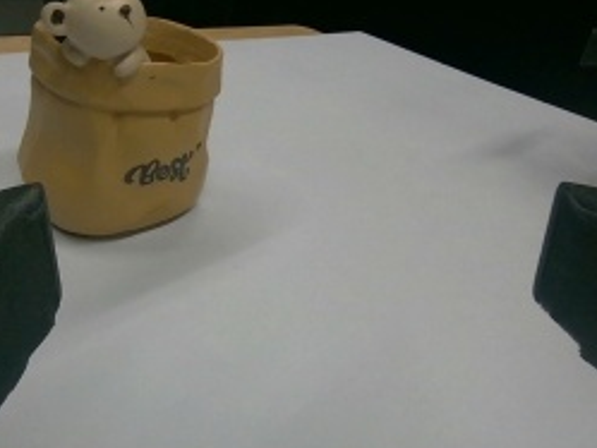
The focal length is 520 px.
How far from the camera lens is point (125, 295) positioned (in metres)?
0.197

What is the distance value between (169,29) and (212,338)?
0.486 feet

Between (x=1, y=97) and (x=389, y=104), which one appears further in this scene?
(x=389, y=104)

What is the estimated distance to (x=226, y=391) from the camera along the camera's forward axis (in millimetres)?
171

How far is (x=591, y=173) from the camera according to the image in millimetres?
440

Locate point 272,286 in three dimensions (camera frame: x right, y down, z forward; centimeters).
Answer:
(-1.2, 2.7, 22.3)

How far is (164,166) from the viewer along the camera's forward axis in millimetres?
215

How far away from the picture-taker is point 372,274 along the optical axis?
9.80 inches

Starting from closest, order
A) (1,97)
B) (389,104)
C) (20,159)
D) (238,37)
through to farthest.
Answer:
(20,159)
(1,97)
(389,104)
(238,37)

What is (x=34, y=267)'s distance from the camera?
7.7 cm

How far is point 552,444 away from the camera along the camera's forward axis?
7.37 inches

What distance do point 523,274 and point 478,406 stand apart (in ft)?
0.361

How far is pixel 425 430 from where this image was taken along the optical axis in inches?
7.05

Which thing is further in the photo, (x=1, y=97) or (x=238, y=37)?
(x=238, y=37)

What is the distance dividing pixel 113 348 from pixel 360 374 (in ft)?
0.291

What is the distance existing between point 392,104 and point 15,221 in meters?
0.440

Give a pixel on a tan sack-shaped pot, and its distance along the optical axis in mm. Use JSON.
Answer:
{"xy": [118, 137], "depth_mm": 196}

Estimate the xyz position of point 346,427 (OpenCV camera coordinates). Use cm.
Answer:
(1.5, 6.7, 17.1)
